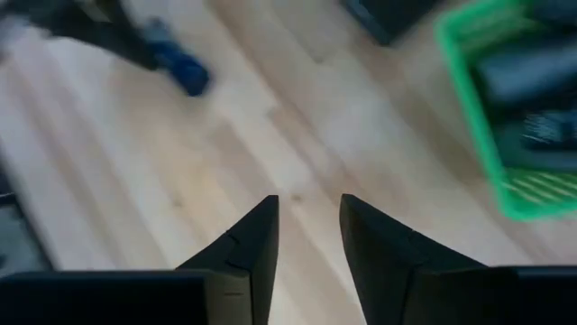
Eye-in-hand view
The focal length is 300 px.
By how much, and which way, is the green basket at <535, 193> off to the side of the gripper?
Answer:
right: 12.2 centimetres
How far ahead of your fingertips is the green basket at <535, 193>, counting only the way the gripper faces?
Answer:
4.3 centimetres
